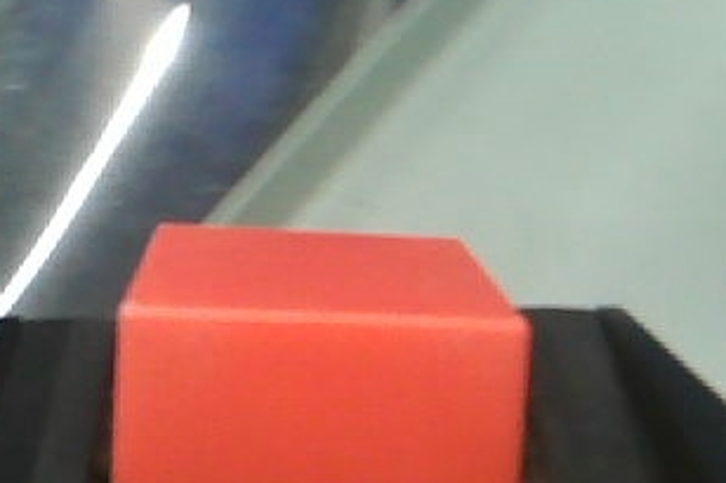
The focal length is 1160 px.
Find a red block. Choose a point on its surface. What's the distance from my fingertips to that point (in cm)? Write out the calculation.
Where the fingertips would meet: at (314, 367), depth ≈ 12.0 cm
Red block: at (324, 385), depth ≈ 9.4 cm
Forward = object depth − fingertip depth = 9.4 − 12.0 = -2.6 cm
Right of the fingertips ≈ 0.1 cm
Down from the fingertips ≈ -0.5 cm
Straight-line distance = √(forward² + right² + down²) = √((-2.6)² + 0.1² + (-0.5)²) = 2.6 cm
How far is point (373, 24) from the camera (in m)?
0.344
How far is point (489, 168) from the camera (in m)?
0.308
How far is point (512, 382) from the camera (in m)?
0.095
